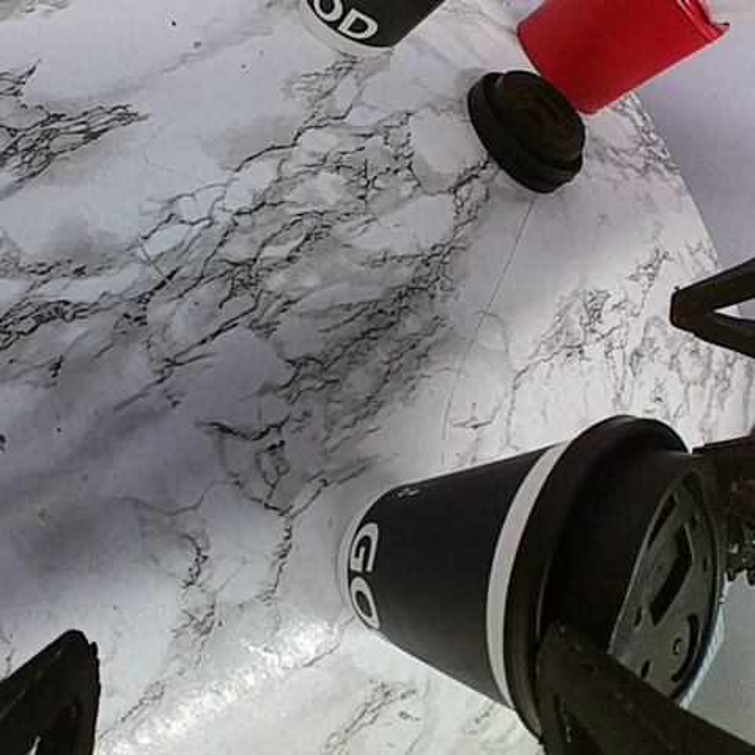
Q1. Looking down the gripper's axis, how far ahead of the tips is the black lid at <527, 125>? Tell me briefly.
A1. 256 mm from the fingertips.

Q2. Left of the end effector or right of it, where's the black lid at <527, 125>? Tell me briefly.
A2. Right for the black lid at <527, 125>.

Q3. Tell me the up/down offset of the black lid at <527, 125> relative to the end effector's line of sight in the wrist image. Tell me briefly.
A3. 116 mm up relative to the gripper axis.

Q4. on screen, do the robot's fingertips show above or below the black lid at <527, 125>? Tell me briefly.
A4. The robot's fingertips appear below the black lid at <527, 125> in the image.

